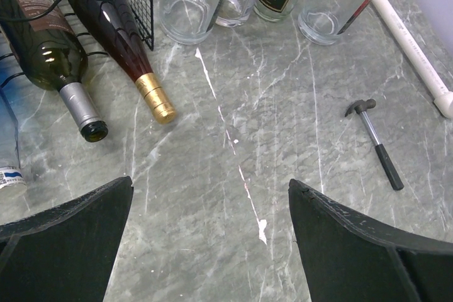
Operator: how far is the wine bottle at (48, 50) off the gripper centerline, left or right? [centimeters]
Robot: left by 19.3 centimeters
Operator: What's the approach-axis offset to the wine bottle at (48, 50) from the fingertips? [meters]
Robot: 0.202 meters
